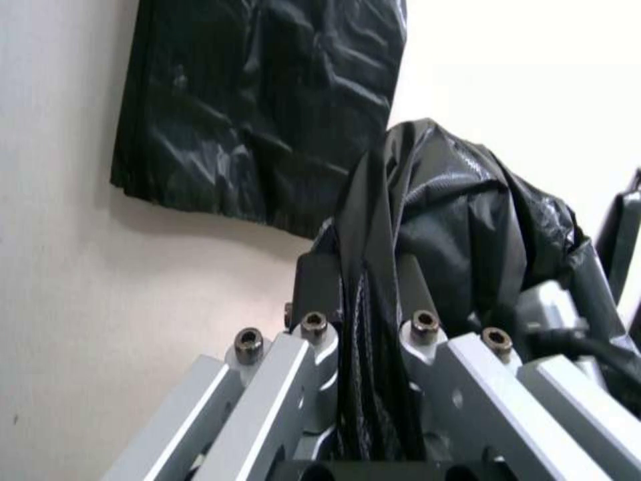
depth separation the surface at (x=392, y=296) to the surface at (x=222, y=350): 13.6 inches
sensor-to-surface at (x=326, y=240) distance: 5.6 inches
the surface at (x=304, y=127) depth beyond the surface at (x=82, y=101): 3.1 inches
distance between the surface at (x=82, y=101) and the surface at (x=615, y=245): 57.2 inches
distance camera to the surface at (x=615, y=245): 42.7 inches
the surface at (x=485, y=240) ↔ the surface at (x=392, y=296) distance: 3.4 inches
